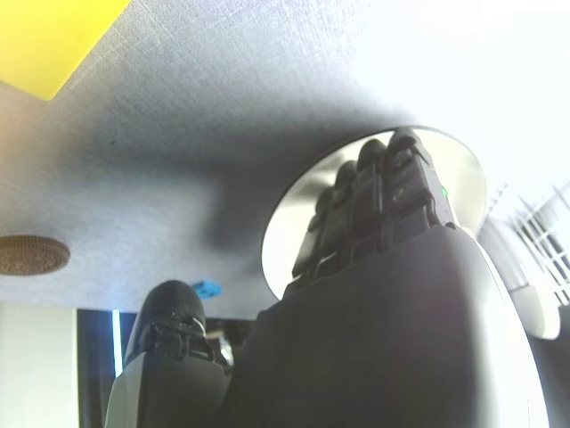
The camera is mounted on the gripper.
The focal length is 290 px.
Q1. Tell me which of point column 151, row 120 and point column 7, row 411 is more distant from the lens.
A1. Point column 7, row 411

Q2. what depth is point column 188, row 47 at
A2. 4.4 inches

Q3. what is distance of point column 286, row 152 to the camera
A3. 7.0 inches

Q4. the depth at point column 38, row 208?
A4. 6.2 inches

Q5. Tell me whether point column 165, row 93 is closer to the camera than point column 183, row 242. Reply YES or NO.
A5. YES

